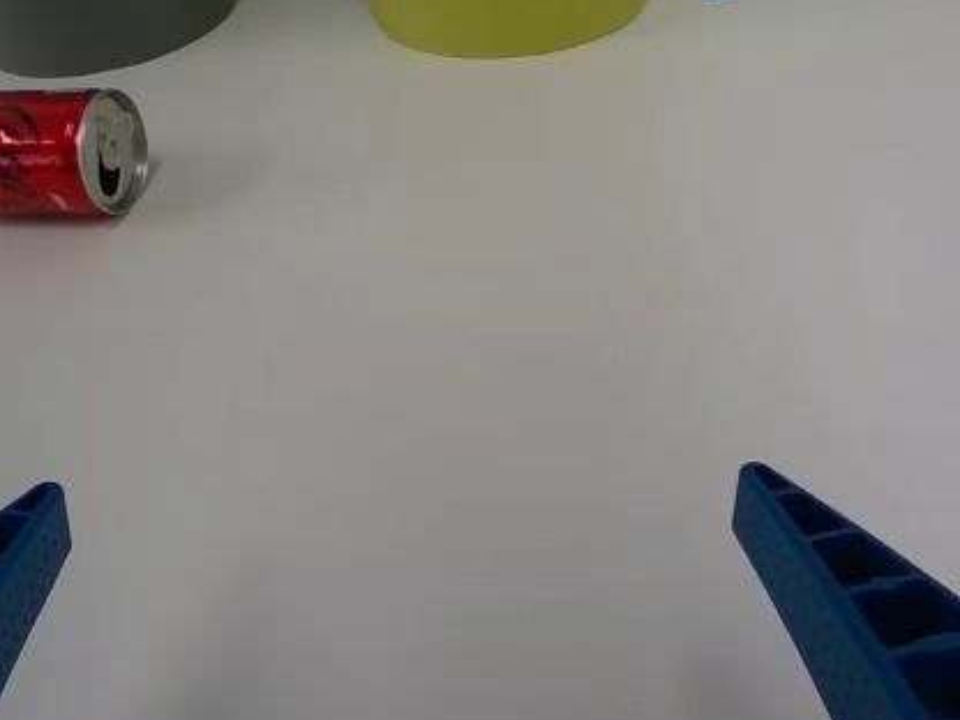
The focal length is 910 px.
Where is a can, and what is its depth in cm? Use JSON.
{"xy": [8, 151], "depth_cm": 36.1}
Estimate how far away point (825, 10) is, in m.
0.47
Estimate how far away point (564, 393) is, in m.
0.28
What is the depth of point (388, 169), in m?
0.39
